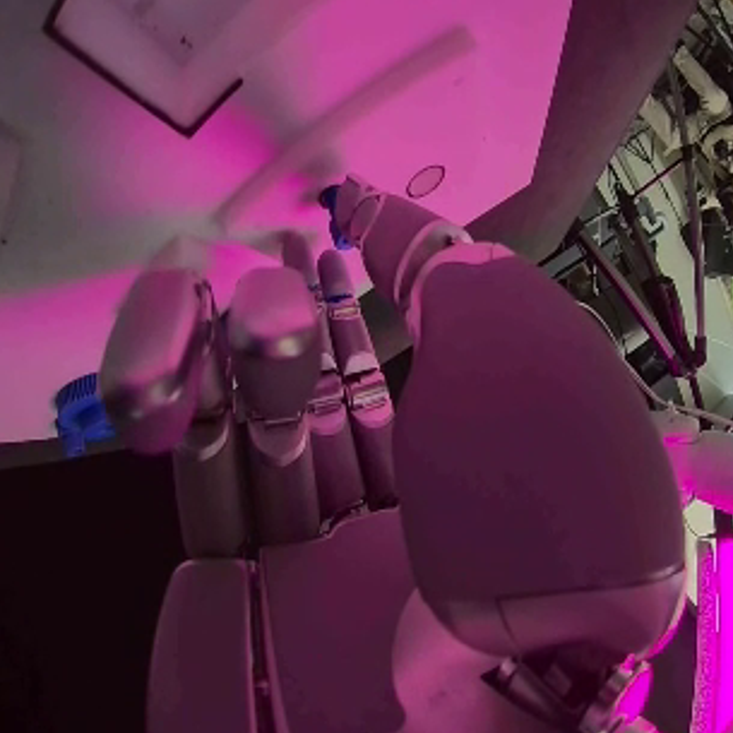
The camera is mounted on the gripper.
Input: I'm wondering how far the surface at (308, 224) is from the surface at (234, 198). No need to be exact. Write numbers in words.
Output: four centimetres
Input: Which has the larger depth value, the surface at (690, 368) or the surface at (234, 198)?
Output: the surface at (690, 368)
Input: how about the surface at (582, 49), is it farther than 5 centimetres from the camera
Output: yes
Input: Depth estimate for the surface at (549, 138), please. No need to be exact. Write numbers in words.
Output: seventeen centimetres
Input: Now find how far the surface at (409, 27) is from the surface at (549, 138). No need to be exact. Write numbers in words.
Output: sixteen centimetres
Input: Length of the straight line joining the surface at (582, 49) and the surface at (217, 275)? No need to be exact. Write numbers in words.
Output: twenty centimetres
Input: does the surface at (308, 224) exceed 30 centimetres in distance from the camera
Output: no
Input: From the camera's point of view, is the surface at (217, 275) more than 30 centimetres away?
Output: no
